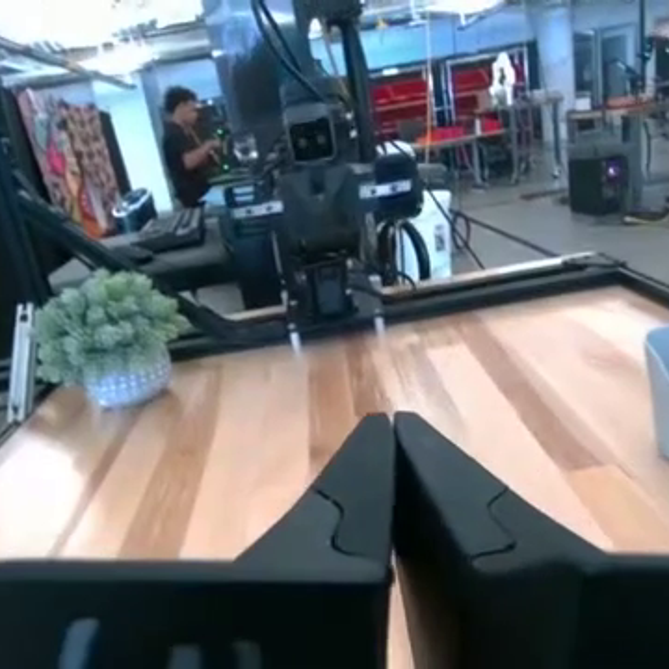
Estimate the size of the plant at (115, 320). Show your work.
Actual span ≈ 14.1 cm
Edges: (37, 338), (175, 308)
Apparent span = √((175 − 37)² + (338 − 308)²) = 141 px
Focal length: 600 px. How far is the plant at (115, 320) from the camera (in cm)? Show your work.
Distance = focal length × actual span / apparent span = 600 × 14.1 / 141 = 60.0 cm
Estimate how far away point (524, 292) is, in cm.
77.7
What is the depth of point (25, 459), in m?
0.58
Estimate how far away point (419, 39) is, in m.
4.59
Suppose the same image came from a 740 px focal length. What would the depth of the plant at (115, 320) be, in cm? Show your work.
Distance = focal length × actual span / apparent span = 740 × 14.1 / 141 = 74.0 cm
